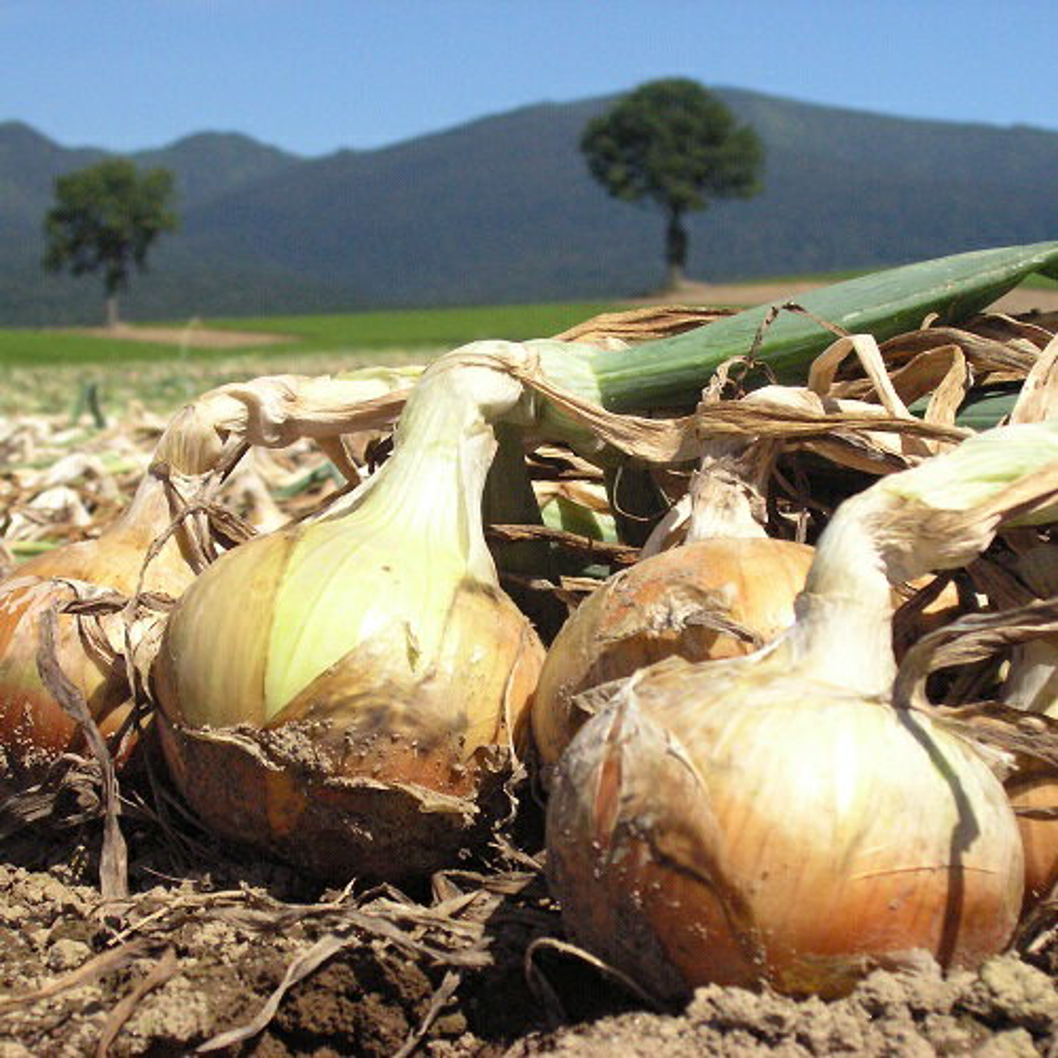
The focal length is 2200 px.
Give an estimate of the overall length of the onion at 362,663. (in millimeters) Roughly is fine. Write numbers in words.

one hundred twenty-six millimetres

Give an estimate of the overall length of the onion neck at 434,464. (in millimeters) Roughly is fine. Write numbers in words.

forty-five millimetres

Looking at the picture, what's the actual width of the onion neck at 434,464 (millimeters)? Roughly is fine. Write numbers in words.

twenty-three millimetres

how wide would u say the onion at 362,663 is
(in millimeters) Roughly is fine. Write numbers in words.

eighty-seven millimetres

